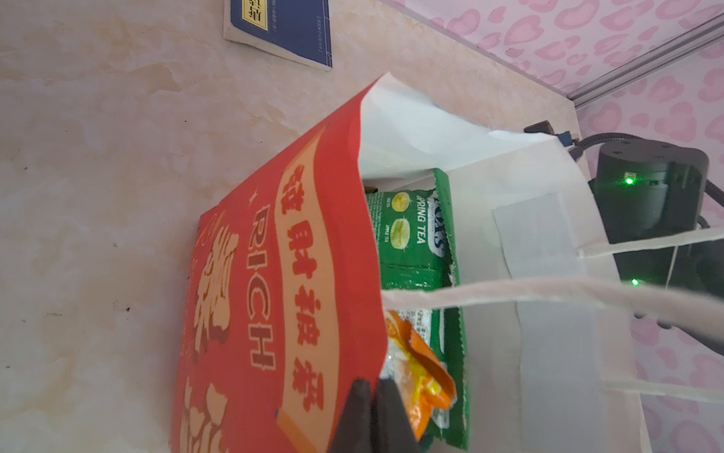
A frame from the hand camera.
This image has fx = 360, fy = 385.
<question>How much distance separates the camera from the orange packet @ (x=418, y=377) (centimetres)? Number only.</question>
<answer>21.1</answer>
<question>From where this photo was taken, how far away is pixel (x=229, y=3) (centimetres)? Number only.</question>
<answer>36.3</answer>
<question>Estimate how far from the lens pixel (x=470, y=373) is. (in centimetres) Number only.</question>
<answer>24.2</answer>
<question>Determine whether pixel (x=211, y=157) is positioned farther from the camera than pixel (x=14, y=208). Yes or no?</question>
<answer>yes</answer>
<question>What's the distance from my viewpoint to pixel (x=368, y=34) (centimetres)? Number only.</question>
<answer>49.8</answer>
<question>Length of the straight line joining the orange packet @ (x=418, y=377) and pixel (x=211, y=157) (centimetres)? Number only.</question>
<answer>26.6</answer>
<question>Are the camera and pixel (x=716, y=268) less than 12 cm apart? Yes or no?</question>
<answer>no</answer>
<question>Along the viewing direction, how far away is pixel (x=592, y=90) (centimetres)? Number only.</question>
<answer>80.8</answer>
